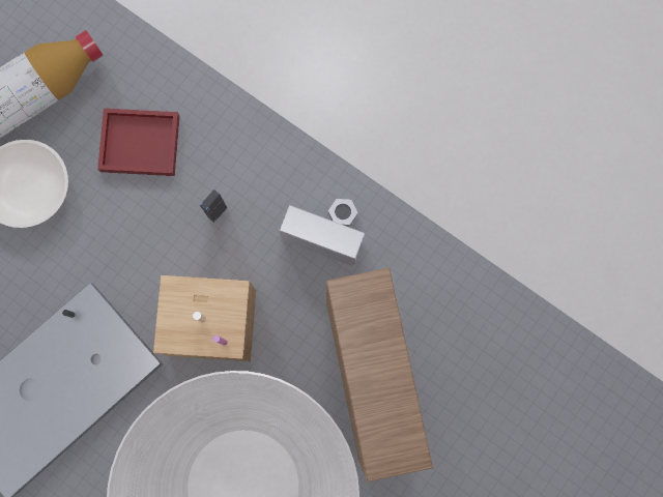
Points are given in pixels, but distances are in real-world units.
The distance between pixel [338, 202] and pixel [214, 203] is 125 millimeters.
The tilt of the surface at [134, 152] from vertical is 90°.
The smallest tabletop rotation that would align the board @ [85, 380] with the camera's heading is 46°.
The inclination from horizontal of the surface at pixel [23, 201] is 0°.
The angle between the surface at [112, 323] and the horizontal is 0°.
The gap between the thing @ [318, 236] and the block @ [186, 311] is 57 millimeters.
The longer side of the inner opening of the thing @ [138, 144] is 67 millimeters.
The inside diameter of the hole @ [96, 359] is 11 millimeters.
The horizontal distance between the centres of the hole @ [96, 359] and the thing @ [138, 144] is 223 millimeters.
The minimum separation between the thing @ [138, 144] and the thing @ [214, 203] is 55 millimeters.
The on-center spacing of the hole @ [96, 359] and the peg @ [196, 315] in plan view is 117 millimeters.
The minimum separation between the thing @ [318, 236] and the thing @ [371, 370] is 32 millimeters.
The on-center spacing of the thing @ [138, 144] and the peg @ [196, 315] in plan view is 202 millimeters.
